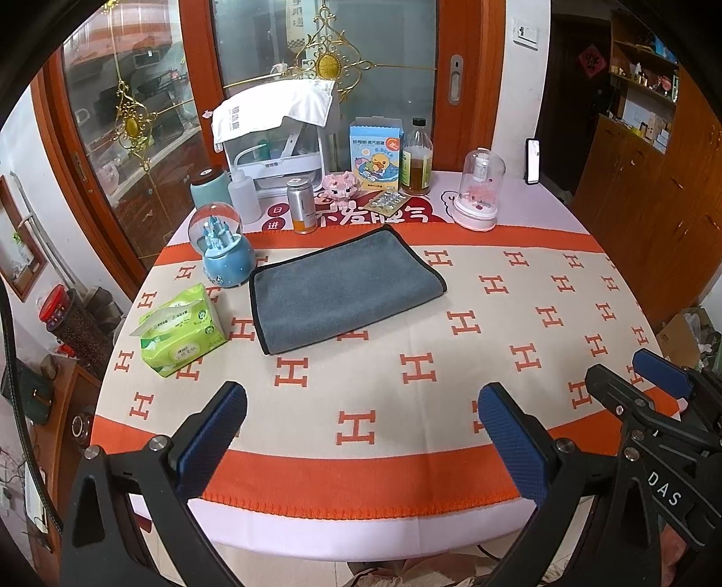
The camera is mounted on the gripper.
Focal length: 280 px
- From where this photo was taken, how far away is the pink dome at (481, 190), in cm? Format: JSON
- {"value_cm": 51.2}
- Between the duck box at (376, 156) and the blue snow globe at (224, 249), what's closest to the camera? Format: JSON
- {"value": "blue snow globe"}
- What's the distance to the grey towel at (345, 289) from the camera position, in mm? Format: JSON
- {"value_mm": 449}
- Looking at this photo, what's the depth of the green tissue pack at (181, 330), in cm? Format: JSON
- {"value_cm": 34.8}
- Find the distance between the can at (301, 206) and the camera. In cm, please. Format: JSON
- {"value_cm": 52.1}
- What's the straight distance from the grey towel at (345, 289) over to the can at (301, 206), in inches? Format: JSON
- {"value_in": 8.2}
